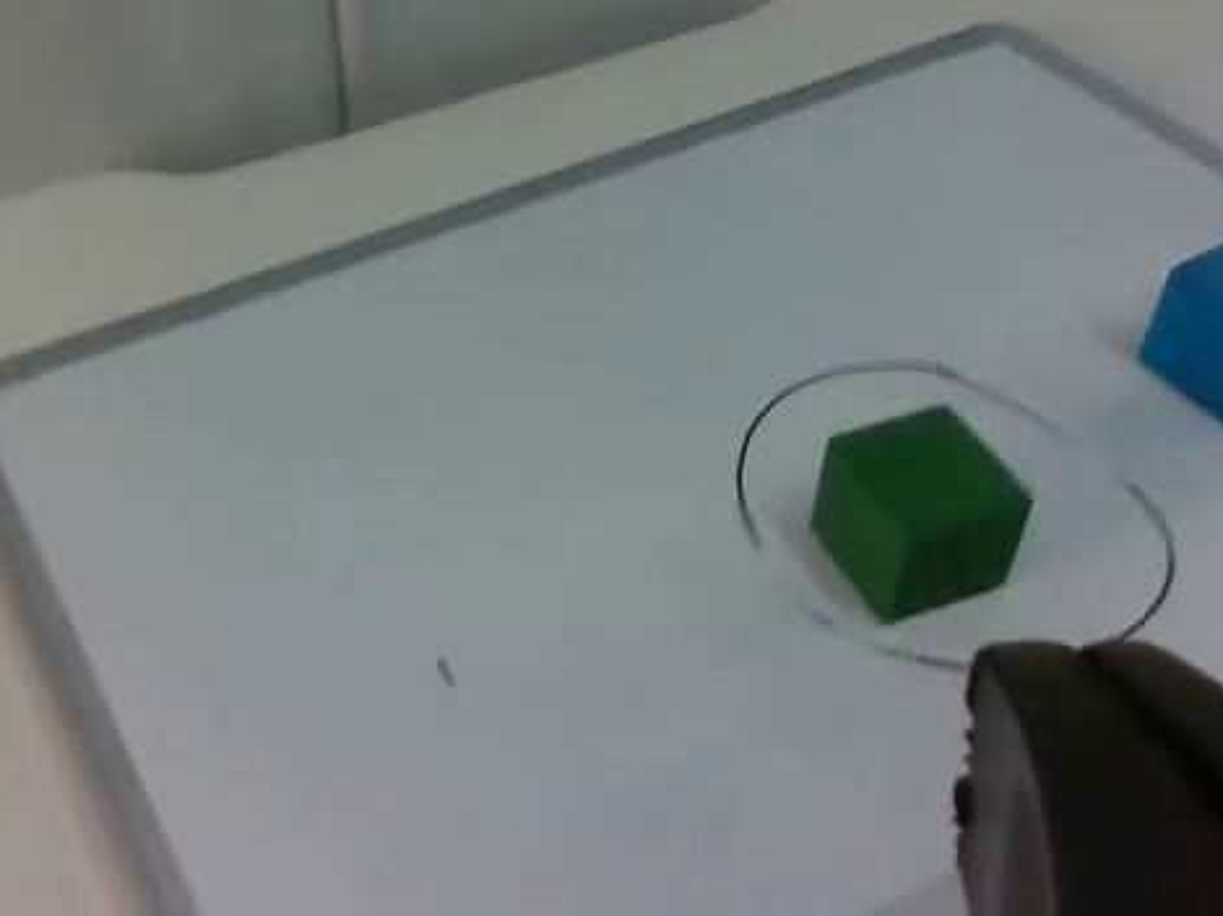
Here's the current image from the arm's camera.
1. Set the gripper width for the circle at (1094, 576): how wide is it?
I'd put it at 158 mm.
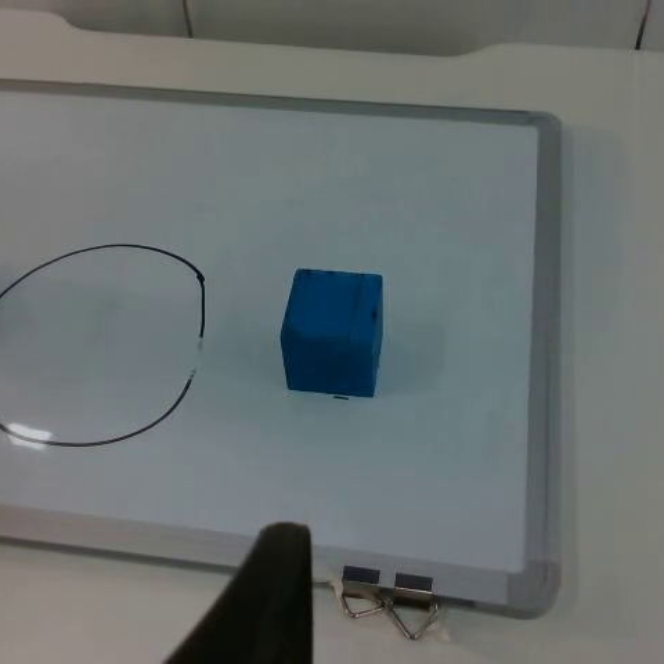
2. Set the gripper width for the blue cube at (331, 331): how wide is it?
I'd put it at 53 mm.
